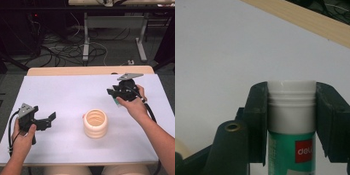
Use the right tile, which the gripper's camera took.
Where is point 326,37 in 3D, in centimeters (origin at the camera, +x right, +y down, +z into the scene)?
(13.7, -10.7, 38.6)

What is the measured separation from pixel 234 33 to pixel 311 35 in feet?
0.516

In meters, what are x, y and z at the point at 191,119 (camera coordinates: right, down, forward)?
(-0.102, 0.046, 0.273)

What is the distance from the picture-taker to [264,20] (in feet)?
1.344

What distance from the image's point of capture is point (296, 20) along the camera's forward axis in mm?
432

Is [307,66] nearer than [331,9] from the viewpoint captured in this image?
Yes

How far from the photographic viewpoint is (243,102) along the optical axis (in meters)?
0.282

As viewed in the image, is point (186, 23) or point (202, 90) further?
point (186, 23)

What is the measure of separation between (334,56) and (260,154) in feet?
0.958

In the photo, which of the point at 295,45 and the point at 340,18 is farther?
the point at 340,18

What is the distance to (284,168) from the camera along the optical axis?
84mm

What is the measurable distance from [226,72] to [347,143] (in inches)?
10.77

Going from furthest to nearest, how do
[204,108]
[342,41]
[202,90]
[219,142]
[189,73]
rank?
1. [342,41]
2. [189,73]
3. [202,90]
4. [204,108]
5. [219,142]

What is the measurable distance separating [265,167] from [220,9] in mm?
380

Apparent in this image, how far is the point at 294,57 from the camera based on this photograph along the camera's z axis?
1.085 feet

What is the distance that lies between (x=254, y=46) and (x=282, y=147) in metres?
0.294

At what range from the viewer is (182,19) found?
0.436m

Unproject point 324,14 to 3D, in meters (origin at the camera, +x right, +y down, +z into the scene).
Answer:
(0.525, -0.611, 1.523)

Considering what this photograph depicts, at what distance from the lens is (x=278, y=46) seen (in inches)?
13.87

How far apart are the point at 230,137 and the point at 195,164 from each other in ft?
0.049

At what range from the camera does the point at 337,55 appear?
32.4 cm

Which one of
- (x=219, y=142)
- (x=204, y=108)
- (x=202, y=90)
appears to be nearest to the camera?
(x=219, y=142)

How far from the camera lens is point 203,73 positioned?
1.067 feet
